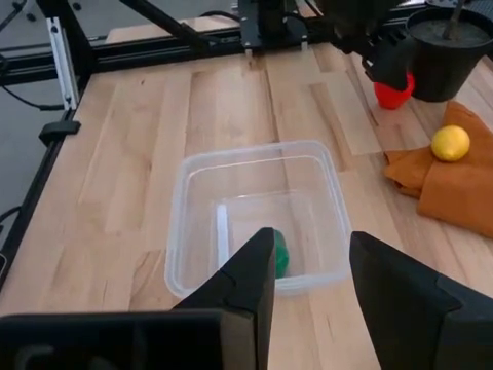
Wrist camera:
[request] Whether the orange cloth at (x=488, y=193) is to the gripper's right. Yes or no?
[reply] yes
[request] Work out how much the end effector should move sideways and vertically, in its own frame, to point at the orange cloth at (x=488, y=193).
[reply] It's 21.5 centimetres to the right and 7.4 centimetres down in the gripper's frame.
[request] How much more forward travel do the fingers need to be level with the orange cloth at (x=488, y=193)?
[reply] 23.7 centimetres in the pointing direction.
